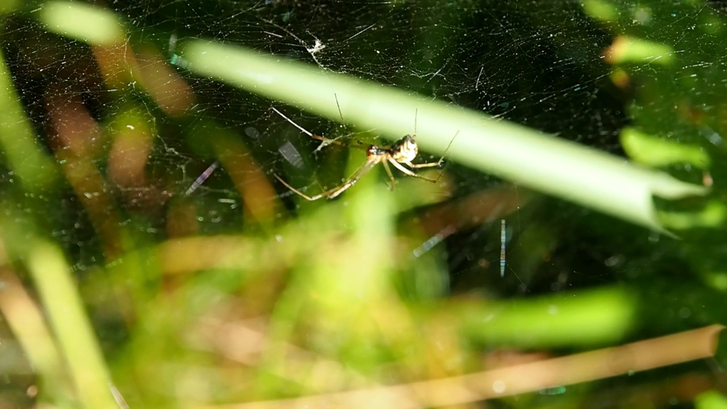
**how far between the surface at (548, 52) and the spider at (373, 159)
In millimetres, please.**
22 millimetres

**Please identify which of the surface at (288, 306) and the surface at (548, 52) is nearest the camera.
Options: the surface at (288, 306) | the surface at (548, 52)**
the surface at (548, 52)

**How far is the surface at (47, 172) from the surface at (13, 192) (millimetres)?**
5 millimetres

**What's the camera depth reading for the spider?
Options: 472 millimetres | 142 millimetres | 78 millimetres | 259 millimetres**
78 millimetres

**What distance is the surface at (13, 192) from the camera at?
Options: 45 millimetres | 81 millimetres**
81 millimetres

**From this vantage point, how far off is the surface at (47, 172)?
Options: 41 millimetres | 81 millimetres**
81 millimetres

